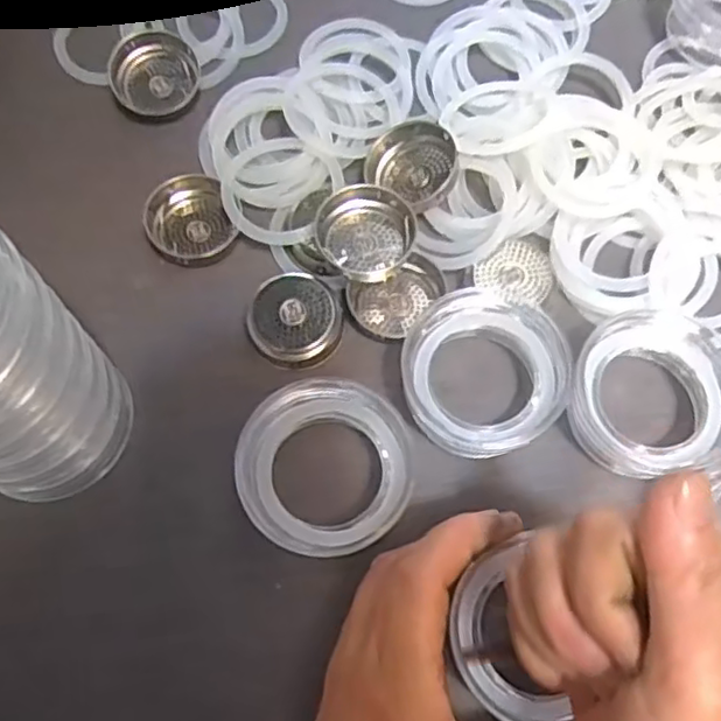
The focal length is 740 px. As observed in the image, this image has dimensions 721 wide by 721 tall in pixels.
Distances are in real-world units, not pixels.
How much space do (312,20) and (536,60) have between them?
0.126m

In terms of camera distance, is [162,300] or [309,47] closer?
[162,300]

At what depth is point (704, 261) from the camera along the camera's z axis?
1.111 feet

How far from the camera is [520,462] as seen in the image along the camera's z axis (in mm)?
322

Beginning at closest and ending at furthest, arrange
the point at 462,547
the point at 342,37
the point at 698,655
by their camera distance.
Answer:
the point at 698,655 < the point at 462,547 < the point at 342,37

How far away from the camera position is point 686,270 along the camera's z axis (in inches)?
13.16

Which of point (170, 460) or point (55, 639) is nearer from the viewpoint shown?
point (55, 639)

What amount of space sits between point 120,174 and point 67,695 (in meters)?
0.238

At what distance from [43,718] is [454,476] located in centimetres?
18.5

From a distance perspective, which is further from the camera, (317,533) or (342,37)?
(342,37)

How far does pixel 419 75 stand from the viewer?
0.391 metres

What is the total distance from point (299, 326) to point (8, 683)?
181 millimetres

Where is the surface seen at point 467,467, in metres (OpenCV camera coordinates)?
(0.046, 0.046, 0.320)

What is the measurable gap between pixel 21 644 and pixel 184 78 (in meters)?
0.279

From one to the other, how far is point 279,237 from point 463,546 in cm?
17.8

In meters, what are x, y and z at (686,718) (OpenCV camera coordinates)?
(0.076, 0.083, 0.172)

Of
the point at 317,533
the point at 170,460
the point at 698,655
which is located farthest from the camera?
the point at 170,460

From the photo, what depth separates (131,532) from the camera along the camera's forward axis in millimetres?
307

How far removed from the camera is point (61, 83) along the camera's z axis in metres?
0.391

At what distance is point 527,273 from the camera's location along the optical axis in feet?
1.114

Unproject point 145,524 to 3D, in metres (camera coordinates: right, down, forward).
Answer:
(-0.090, 0.068, 0.309)

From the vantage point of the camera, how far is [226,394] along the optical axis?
13.35 inches

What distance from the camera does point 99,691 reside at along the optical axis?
282 millimetres
